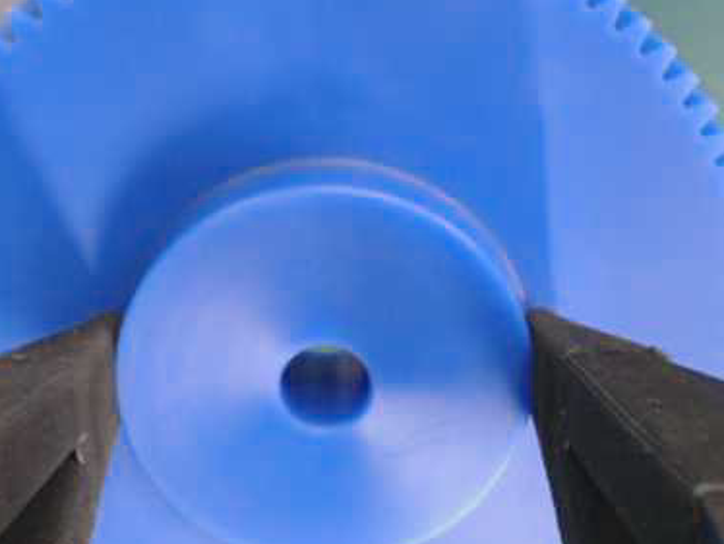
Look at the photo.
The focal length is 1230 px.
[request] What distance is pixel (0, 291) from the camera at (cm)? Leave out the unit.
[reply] 17.9
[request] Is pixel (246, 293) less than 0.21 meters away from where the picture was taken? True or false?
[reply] true
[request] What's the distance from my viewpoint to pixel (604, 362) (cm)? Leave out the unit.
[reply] 13.6
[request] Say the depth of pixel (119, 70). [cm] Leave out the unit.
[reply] 17.0
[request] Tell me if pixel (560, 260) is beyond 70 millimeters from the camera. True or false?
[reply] true
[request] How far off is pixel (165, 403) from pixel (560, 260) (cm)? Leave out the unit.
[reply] 6.0
